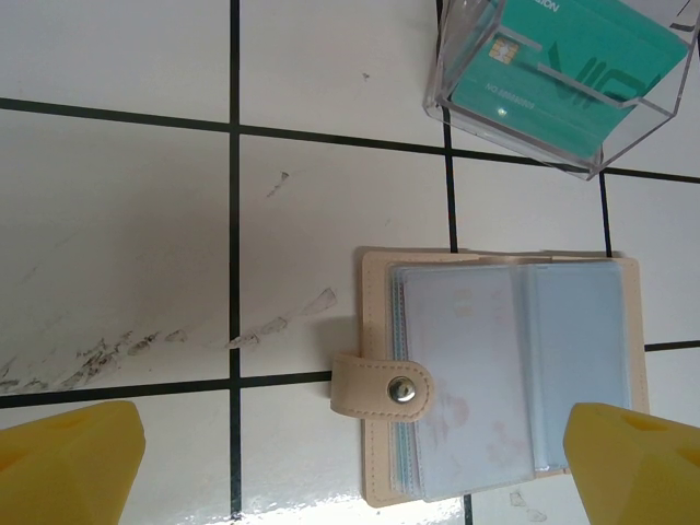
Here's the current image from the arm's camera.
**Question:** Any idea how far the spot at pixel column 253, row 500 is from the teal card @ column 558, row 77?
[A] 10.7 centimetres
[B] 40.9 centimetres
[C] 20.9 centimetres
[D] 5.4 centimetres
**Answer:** [C]

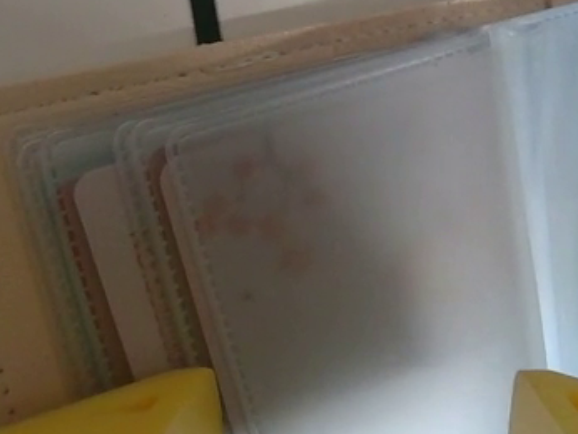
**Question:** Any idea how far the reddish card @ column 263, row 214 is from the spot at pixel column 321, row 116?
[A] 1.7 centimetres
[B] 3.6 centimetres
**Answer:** [A]

